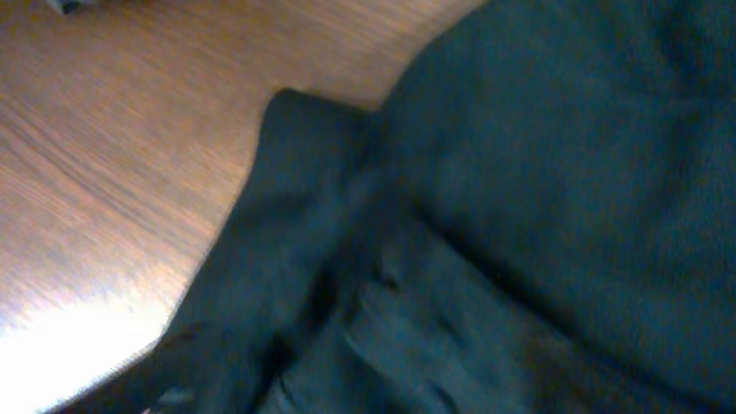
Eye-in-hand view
Operator: How much more forward travel do the fingers need to be level with the black fabric @ (x=472, y=262)?
(A) 1.5 cm
(B) 4.9 cm
(C) 2.7 cm
(D) 9.0 cm
Robot: D
Operator: If you want to line up with the black fabric @ (x=472, y=262), is it a left or a right move?
(A) right
(B) left
Robot: A
